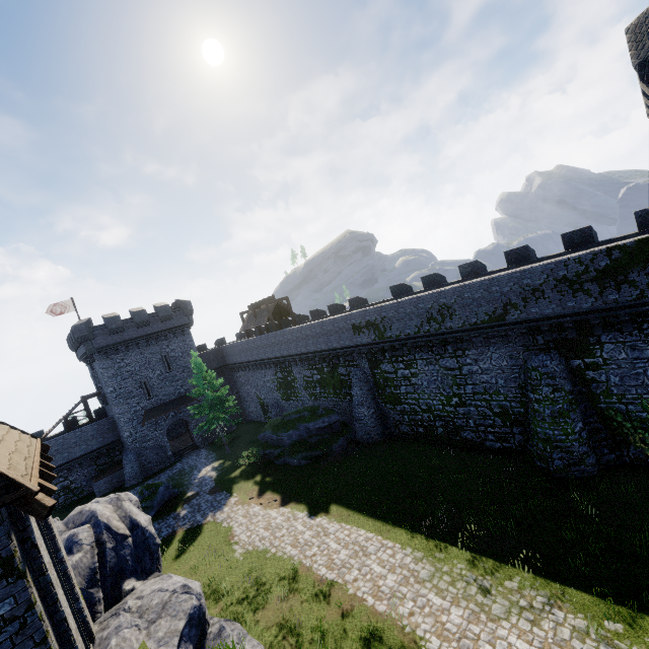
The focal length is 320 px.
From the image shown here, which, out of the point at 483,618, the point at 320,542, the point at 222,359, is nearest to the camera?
the point at 483,618

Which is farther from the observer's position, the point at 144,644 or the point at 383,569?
the point at 383,569

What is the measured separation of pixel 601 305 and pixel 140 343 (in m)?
39.0

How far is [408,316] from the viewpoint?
21438 millimetres

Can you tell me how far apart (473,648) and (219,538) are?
14669 millimetres

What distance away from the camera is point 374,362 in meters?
25.3

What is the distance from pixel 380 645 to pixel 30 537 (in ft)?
36.1

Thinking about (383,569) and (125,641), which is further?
(383,569)

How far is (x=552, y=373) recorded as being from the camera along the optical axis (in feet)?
52.6

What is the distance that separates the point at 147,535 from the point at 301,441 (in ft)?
48.0

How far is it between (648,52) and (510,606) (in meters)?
17.7

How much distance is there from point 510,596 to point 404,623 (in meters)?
3.75

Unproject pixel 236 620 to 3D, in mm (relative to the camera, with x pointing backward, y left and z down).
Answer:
(-12914, 3491, 11764)

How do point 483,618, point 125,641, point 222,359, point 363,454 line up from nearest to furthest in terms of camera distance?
point 125,641 → point 483,618 → point 363,454 → point 222,359

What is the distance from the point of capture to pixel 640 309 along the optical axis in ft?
44.1

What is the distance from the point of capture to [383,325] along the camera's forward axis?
23.0m

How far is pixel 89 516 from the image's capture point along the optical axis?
12859 millimetres

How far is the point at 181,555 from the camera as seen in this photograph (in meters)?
18.8

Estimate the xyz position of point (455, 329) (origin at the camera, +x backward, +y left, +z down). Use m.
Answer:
(-19.27, -7.80, 0.27)

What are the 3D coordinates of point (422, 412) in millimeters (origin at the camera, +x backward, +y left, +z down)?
(-23328, -7035, 6306)

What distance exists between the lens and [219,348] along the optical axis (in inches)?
1715

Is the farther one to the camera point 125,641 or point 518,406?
point 518,406

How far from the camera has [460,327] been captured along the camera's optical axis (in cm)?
1906
